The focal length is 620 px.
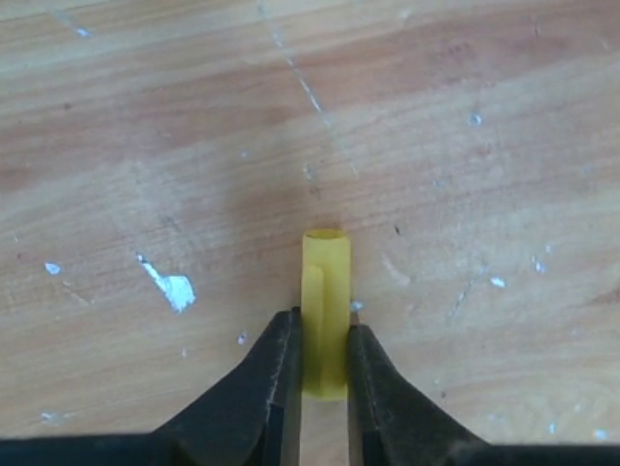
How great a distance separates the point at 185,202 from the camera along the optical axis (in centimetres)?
14.3

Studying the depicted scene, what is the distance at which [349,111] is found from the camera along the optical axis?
139mm

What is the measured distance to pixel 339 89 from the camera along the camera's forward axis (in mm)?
137

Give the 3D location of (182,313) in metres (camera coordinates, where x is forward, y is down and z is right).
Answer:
(0.150, 0.020, -0.031)

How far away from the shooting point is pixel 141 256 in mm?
146

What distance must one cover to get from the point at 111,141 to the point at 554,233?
0.106m

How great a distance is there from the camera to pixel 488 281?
15.0cm

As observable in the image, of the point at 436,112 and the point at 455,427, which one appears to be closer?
the point at 455,427

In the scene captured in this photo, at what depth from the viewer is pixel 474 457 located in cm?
3.4

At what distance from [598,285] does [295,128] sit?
0.084 m

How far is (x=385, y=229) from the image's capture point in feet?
0.479

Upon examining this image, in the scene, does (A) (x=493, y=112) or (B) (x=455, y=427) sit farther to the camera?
(A) (x=493, y=112)

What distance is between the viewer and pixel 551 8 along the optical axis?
13.4 centimetres

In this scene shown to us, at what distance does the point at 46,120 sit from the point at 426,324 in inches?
3.95

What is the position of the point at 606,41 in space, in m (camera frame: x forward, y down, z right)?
(0.136, -0.042, 0.066)

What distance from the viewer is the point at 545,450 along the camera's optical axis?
3.4 centimetres

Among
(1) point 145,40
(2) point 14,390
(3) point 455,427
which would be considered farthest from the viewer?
(2) point 14,390

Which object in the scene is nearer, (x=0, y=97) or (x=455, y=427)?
(x=455, y=427)

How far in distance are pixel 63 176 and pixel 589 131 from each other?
12.1 centimetres

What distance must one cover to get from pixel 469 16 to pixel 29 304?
0.121 meters

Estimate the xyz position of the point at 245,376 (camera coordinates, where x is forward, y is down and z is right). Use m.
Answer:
(0.103, 0.024, -0.011)

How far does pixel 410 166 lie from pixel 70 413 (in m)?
0.105

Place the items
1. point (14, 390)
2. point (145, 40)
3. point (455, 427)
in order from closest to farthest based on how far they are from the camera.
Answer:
point (455, 427) → point (145, 40) → point (14, 390)
